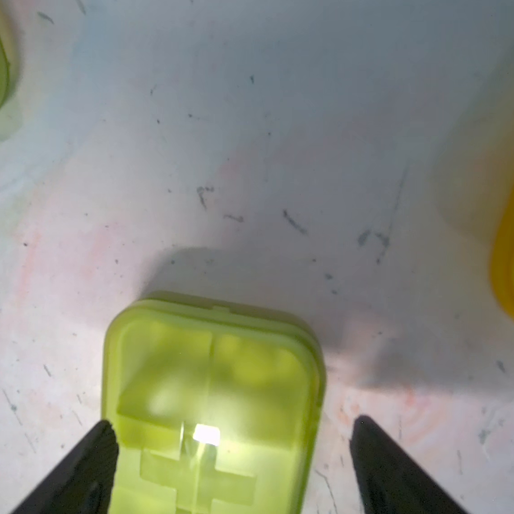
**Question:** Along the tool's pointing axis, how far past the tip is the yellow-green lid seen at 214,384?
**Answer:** 0.3 in or so.

